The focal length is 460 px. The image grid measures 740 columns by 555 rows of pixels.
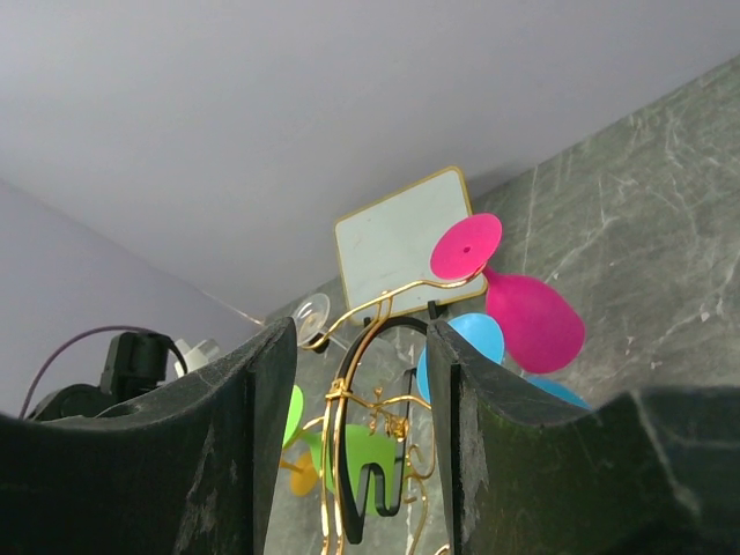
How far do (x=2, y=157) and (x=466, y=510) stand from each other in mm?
1079

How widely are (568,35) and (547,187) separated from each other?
0.752 ft

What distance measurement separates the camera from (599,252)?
619 millimetres

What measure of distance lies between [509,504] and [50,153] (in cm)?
102.7

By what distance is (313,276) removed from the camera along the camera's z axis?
1077 millimetres

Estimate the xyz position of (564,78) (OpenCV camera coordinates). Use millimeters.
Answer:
(281, -296, 681)

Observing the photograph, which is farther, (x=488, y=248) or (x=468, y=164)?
(x=468, y=164)

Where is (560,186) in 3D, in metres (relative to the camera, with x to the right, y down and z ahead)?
(0.296, -0.143, 0.738)

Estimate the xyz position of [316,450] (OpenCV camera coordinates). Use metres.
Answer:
(-0.063, 0.178, 0.460)

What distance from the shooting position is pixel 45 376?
81.2 cm

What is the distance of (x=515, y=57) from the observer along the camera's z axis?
0.661m

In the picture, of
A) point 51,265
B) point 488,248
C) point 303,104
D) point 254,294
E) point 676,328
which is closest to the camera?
point 488,248

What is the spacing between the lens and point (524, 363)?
462 mm

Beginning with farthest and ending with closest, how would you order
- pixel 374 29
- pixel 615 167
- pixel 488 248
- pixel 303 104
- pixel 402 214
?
pixel 402 214, pixel 303 104, pixel 615 167, pixel 374 29, pixel 488 248

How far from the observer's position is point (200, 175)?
33.92 inches

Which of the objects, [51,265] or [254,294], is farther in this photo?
[254,294]

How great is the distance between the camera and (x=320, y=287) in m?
1.095

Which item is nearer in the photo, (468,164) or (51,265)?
(468,164)

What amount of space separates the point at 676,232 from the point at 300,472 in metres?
0.672

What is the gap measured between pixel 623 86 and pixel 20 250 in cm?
110.0

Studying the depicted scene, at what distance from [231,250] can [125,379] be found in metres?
0.500

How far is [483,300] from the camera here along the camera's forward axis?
0.716 m

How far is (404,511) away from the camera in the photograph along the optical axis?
60.6 cm
